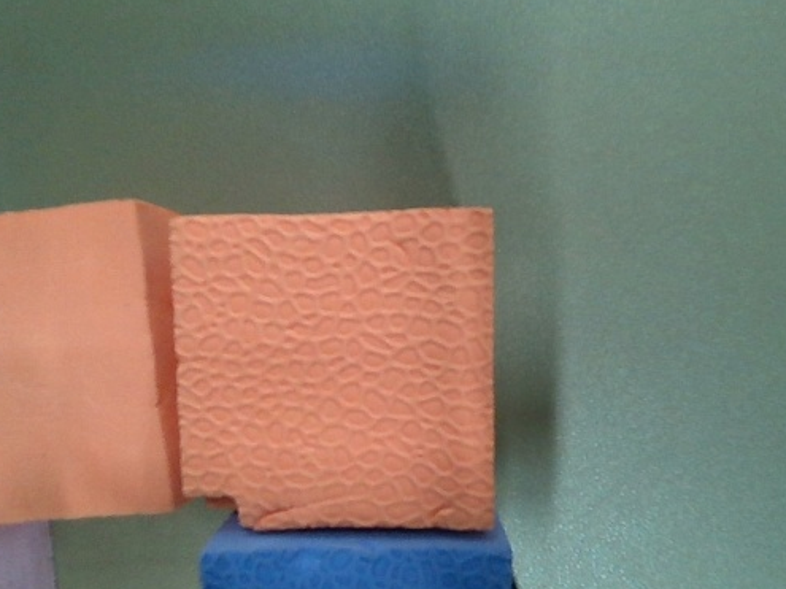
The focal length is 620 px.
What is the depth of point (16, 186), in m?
0.177
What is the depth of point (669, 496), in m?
0.173
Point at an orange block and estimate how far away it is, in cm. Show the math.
Location: (337, 332)
Endpoints: (178, 369), (491, 369)
Apparent size = 491 - 178 = 313 px
Real size ~ 5.8 cm
Distance from the camera = focal length * real size / apparent size = 620 * 5.8 / 313 = 11.5 cm
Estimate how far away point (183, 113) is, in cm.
17.3
